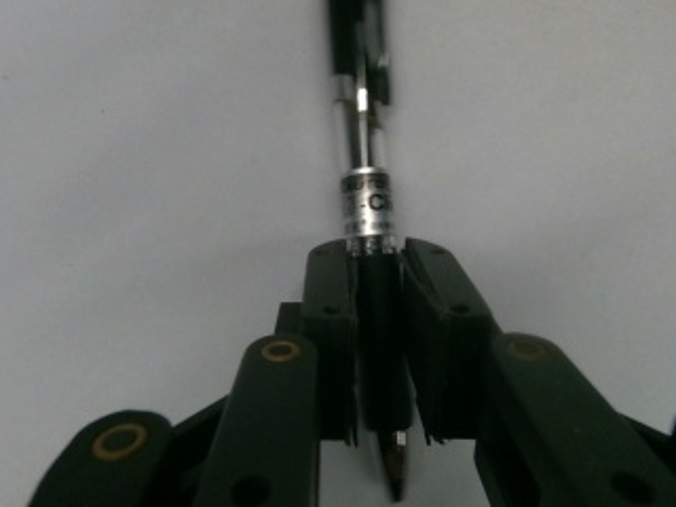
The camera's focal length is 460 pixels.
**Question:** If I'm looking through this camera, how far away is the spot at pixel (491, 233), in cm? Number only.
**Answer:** 11.3

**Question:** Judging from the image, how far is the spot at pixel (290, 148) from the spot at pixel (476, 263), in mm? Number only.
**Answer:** 54

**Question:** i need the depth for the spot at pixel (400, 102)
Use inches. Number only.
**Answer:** 4.6

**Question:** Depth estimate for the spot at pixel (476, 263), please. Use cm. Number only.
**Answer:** 11.2

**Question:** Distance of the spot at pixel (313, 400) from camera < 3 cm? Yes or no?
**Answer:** no

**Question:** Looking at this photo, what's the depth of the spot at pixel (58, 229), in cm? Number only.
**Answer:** 11.3

